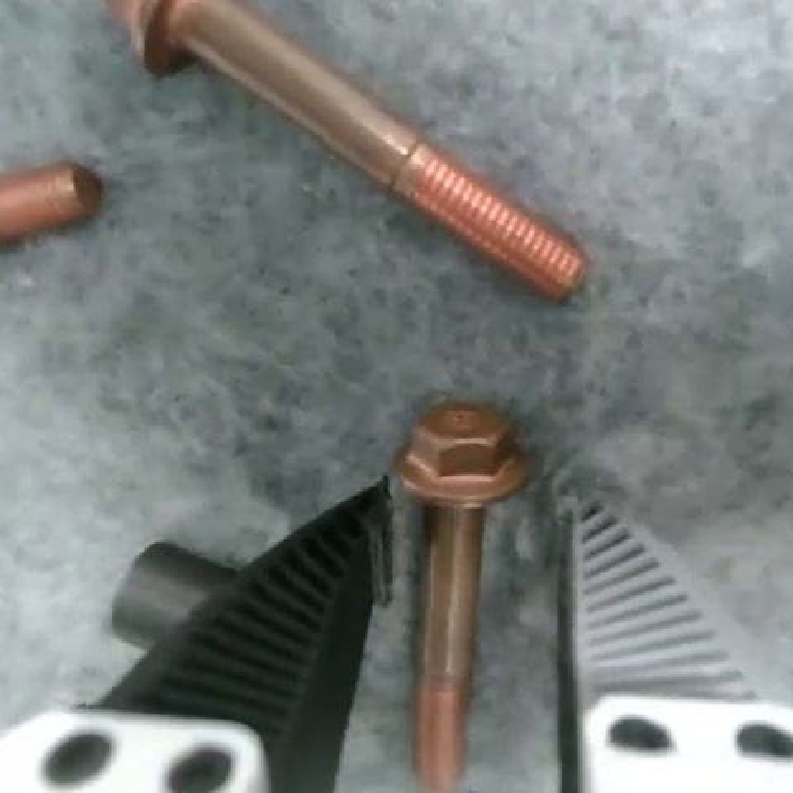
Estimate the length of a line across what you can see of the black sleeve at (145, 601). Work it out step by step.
Real size ≈ 2.0 cm
Edge pixels: (113, 629), (200, 555)
Apparent size = √((200 - 113)² + (629 - 555)²) = 114 px
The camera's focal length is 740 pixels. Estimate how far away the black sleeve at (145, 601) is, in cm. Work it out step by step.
Depth = focal length × real size / apparent size = 740 × 2.0 / 114 = 13.0 cm
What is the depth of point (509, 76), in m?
0.10
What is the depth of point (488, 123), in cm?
10.1
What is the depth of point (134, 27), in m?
0.10
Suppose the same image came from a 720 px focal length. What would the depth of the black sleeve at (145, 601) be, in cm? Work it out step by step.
Depth = focal length × real size / apparent size = 720 × 2.0 / 114 = 12.6 cm
